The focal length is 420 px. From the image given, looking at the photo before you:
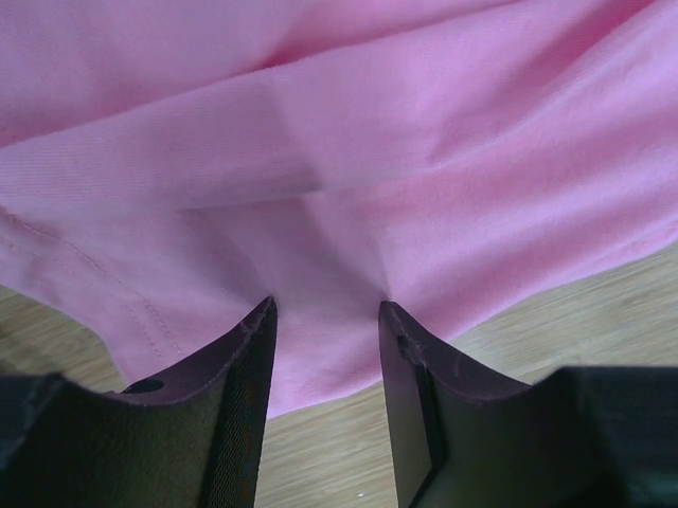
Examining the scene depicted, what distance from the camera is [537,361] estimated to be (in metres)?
0.183

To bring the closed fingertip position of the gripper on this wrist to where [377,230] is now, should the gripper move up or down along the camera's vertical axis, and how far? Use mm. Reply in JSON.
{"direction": "up", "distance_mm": 27}

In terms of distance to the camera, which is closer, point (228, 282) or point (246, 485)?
point (246, 485)

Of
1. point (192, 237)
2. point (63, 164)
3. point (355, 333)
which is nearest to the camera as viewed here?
point (63, 164)

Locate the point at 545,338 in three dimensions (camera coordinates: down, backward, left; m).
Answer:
(0.035, -0.176, -0.087)

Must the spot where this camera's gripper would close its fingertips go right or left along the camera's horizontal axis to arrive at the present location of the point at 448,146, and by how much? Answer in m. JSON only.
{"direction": "right", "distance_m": 0.036}

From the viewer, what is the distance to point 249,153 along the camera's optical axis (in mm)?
117

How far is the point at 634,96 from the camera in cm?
11.8

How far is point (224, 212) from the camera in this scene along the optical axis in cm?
13.0

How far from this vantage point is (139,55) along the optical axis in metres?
0.103

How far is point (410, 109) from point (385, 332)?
6.5cm

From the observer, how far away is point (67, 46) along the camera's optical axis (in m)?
0.100

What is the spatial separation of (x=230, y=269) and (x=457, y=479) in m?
0.098

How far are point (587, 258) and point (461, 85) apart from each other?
0.077 meters

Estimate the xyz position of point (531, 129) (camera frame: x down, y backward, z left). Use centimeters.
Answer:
(-3.8, -12.3, -5.7)

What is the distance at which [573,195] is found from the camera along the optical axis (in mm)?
129

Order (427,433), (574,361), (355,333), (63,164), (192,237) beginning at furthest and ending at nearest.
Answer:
(574,361)
(355,333)
(192,237)
(63,164)
(427,433)

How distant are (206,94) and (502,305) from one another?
0.121m

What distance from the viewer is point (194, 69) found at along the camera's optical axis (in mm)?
106

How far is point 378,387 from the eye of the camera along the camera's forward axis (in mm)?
181

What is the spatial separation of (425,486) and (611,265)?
118mm

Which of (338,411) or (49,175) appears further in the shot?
(338,411)

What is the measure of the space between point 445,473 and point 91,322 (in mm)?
129

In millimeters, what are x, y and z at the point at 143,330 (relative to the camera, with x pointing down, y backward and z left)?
(27, -149, 71)

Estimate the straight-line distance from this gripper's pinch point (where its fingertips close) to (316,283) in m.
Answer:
0.010

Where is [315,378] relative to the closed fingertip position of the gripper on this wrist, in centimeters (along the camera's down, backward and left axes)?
(3.2, -2.1, 0.7)

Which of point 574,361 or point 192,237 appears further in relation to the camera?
point 574,361
